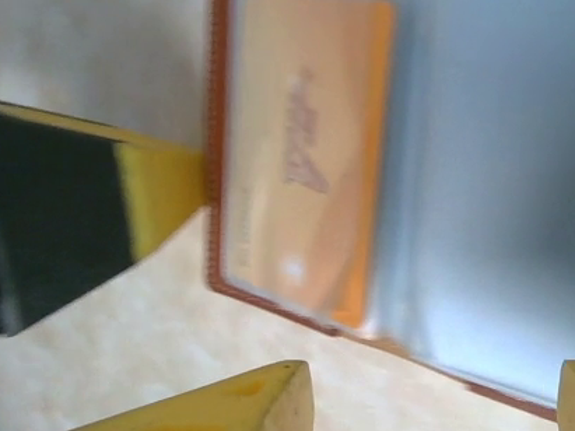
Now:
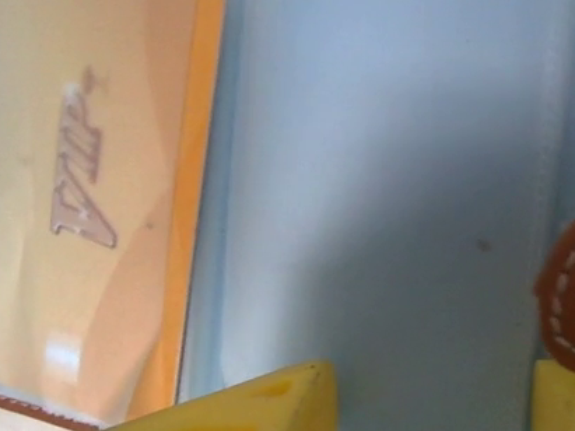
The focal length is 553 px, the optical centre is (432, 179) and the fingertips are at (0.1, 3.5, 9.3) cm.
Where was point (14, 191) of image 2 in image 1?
[259, 155]
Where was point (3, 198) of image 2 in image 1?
[253, 160]
